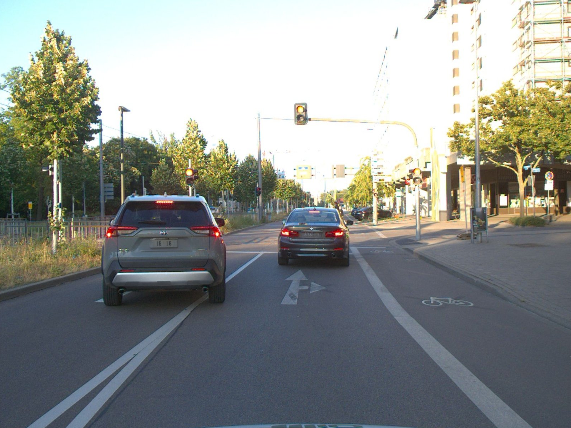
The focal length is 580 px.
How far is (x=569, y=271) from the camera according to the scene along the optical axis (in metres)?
11.4

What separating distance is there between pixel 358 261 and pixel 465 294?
5.79 meters

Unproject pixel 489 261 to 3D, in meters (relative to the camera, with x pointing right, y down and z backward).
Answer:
(4.92, 1.10, -13.88)

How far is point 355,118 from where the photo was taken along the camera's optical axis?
85.6 ft

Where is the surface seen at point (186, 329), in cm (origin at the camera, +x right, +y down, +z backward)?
(-123, 137, -721)

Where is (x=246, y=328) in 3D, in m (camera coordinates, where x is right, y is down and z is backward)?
(-0.49, 1.35, -7.14)

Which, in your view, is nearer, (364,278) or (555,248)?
(364,278)

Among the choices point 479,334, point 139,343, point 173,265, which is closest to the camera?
point 139,343

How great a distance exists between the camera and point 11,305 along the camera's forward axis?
871 cm

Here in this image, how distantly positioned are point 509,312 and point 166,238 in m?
4.98

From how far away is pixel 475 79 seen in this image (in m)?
21.3

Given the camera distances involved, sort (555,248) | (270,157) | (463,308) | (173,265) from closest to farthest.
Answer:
(173,265) < (463,308) < (555,248) < (270,157)

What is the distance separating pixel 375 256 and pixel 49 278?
9.54 meters

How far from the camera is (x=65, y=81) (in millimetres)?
15339

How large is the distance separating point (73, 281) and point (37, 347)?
5.40 m

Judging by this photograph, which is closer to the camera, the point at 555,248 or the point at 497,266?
the point at 497,266

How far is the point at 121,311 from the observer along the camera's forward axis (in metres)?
8.33

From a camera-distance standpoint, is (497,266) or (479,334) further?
(497,266)

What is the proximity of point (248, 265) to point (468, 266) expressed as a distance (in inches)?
207

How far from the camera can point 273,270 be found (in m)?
13.5

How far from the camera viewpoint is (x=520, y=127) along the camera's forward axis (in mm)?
40056

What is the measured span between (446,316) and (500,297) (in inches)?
80.5

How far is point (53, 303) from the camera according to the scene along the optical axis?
8.84 m
